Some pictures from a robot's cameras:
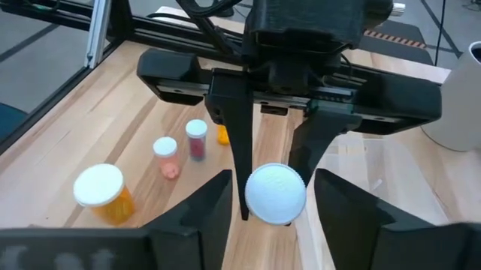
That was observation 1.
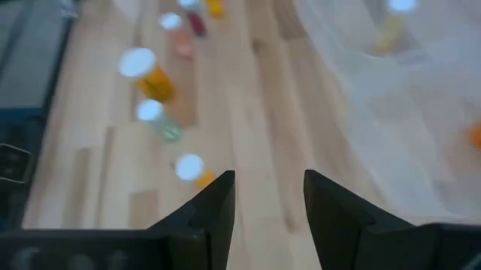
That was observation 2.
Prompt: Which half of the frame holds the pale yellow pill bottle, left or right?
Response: left

